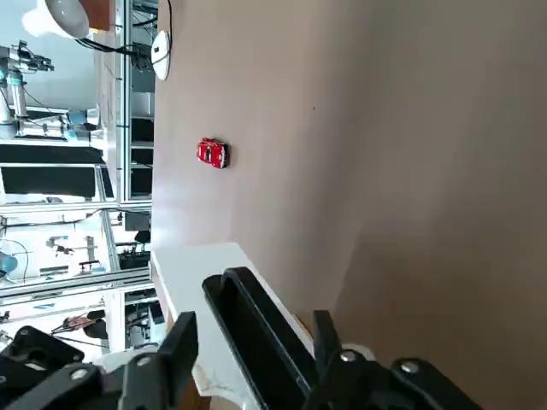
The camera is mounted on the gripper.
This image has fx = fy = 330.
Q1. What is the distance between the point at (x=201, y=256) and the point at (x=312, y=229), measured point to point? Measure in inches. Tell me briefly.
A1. The point at (x=201, y=256) and the point at (x=312, y=229) are 6.3 in apart.

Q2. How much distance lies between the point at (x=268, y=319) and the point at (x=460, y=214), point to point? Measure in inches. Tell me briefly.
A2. The straight-line distance between the point at (x=268, y=319) and the point at (x=460, y=214) is 6.3 in.

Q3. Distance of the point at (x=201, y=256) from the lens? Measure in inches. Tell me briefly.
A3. The range from the camera to the point at (x=201, y=256) is 11.1 in.

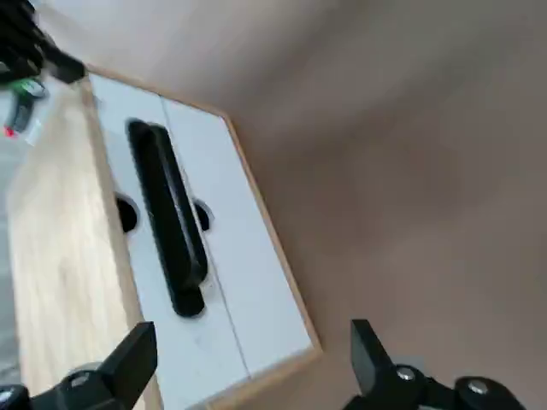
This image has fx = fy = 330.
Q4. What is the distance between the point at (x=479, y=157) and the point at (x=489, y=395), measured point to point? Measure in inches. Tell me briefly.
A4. The point at (x=479, y=157) and the point at (x=489, y=395) are 9.8 in apart.

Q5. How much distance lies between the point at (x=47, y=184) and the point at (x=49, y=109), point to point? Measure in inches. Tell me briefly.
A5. The straight-line distance between the point at (x=47, y=184) and the point at (x=49, y=109) is 3.3 in.

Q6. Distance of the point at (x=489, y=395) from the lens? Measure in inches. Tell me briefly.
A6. The range from the camera to the point at (x=489, y=395) is 3.4 in.

